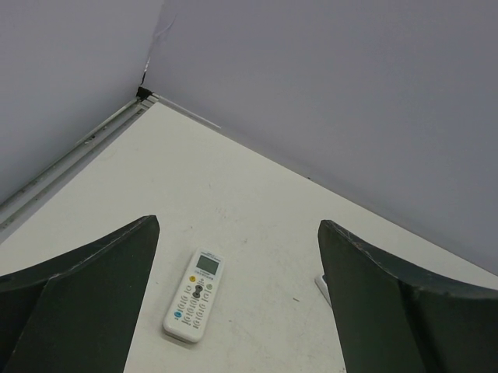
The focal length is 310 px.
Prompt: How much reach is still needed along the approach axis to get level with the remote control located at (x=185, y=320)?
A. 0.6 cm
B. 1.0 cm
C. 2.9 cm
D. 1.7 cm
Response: C.

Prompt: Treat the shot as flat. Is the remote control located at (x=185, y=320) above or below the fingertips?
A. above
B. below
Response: B.

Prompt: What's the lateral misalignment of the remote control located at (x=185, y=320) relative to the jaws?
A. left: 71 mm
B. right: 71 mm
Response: A.

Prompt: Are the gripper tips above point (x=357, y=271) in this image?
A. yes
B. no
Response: A.

